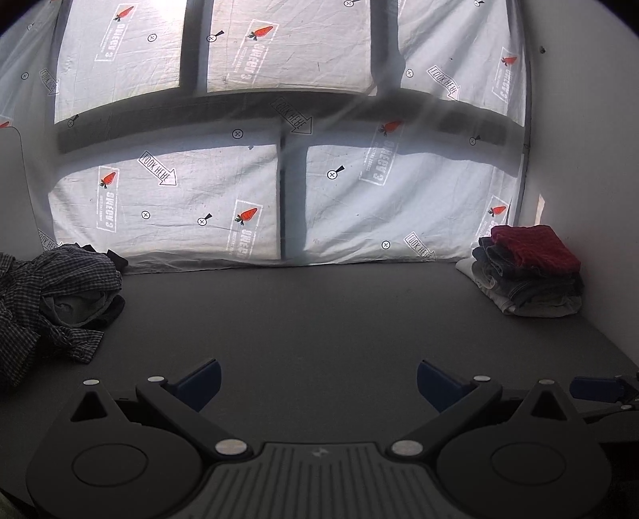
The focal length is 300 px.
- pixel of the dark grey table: x=320, y=319
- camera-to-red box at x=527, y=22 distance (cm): no red box visible
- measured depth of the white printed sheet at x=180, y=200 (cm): 79
